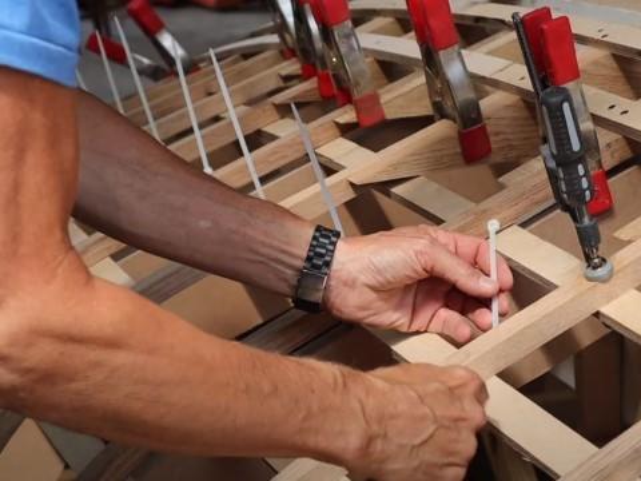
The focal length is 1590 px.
Operator: How much length does the metal watch bracelet near (315, 270) have?
Robot: 8 centimeters
Operator: how long the red clamp near (568, 74) in real life
Robot: 19 centimeters
Operator: Work out how far the red clamp near (568, 74) is from the camera's viewpoint.
Robot: 141 centimeters
Operator: Say which is more distant from the camera: the wooden strip near (590, 293) or the white cable tie near (237, 127).
Robot: The white cable tie
